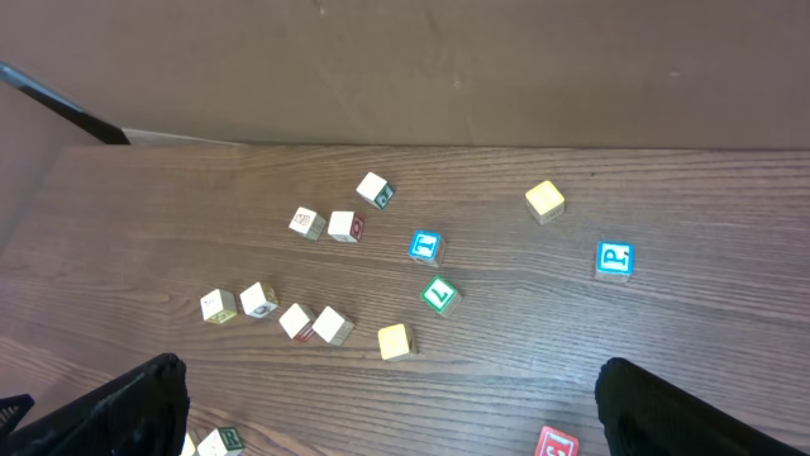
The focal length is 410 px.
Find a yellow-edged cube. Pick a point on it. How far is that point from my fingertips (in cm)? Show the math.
Where the fingertips would meet: pixel (400, 377), depth: about 9.5 cm
Yellow-edged cube: pixel (544, 196), depth: about 43.0 cm
Ahead = object depth - fingertip depth = 43.0 - 9.5 = 33.5 cm
Right of the fingertips: about 15.1 cm
Down from the fingertips: about -6.6 cm
Straight-line distance = sqrt(ahead^2 + right^2 + down^2) = sqrt(33.5^2 + 15.1^2 + (-6.6)^2) = 37.3 cm
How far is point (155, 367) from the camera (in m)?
0.08
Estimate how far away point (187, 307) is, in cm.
57.3
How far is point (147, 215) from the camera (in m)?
0.68
